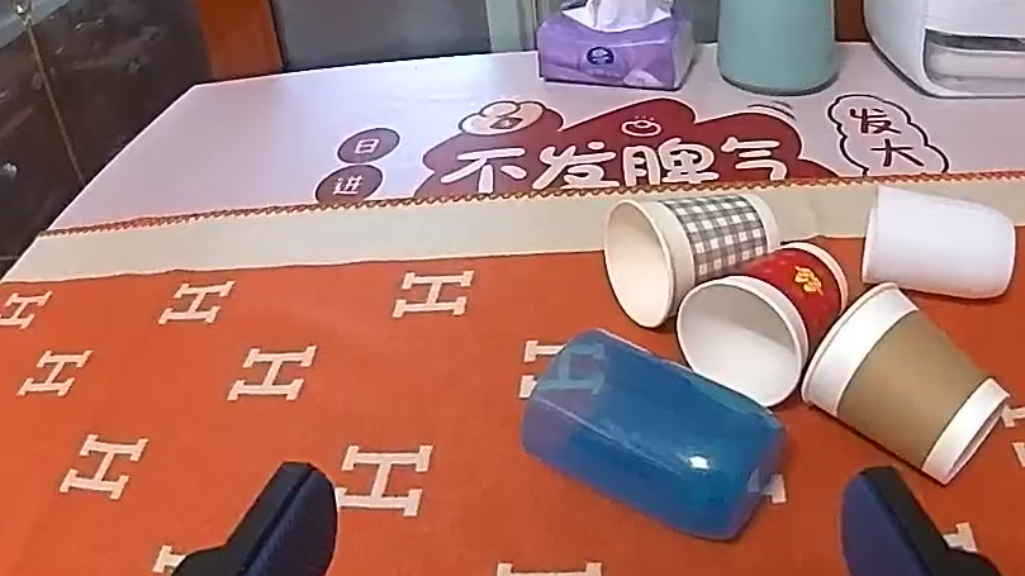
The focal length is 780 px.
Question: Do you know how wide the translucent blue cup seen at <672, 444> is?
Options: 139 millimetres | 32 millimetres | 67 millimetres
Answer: 67 millimetres

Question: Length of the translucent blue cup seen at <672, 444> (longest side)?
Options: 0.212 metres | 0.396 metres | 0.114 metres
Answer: 0.114 metres

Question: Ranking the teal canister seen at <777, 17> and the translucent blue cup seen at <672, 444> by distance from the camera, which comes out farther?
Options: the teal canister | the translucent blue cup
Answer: the teal canister

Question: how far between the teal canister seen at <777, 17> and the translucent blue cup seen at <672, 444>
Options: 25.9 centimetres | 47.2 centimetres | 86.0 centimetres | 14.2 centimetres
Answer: 47.2 centimetres

